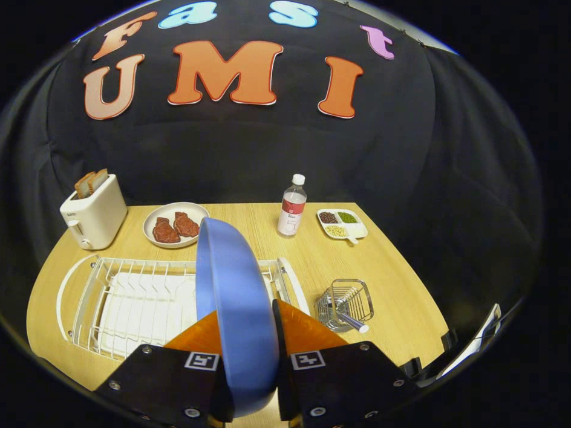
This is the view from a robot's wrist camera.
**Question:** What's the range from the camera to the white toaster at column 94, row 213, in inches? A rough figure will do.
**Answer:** 12 in

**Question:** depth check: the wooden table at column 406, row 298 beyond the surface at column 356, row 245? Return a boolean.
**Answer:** false

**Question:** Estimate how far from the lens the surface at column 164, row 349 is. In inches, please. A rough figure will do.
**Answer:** 2 in

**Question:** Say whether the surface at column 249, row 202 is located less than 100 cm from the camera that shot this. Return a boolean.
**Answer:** true

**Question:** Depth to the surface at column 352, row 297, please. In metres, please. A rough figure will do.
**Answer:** 0.32 m

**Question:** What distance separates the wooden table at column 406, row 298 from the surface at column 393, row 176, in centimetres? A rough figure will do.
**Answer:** 62 cm

